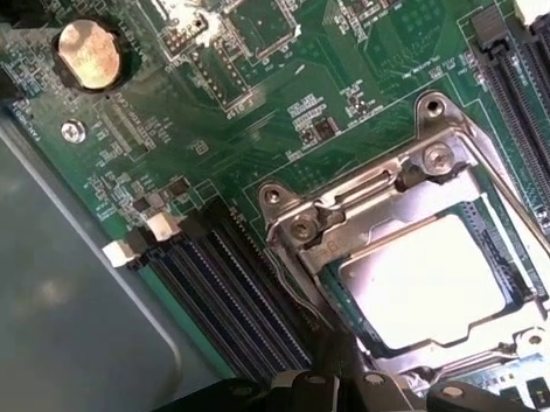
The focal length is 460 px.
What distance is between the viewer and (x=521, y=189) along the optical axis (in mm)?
130

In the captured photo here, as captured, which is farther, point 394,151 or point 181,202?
point 181,202

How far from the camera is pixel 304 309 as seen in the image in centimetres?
16.2

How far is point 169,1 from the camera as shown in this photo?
0.436ft

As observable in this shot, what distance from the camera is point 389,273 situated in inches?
5.63

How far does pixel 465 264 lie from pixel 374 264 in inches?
1.08

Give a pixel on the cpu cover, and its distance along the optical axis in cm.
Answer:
(389,194), 13.4 cm

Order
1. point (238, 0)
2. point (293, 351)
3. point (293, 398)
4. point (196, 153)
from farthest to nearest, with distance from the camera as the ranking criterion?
point (293, 351) → point (196, 153) → point (238, 0) → point (293, 398)

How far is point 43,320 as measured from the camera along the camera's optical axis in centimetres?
13.7

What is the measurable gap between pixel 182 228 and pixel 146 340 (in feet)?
0.175

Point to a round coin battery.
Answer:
(89, 54)

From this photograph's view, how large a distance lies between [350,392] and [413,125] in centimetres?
7.6

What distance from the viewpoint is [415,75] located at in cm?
12.7

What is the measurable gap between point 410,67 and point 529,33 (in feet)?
0.100

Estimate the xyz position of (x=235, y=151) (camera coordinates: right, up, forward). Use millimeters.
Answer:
(-12, 17, 146)

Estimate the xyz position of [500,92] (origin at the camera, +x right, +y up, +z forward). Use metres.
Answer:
(0.060, 0.030, 0.120)

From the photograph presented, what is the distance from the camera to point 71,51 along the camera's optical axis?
14.0cm

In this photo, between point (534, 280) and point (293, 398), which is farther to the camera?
point (534, 280)

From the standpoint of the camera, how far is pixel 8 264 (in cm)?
13.6
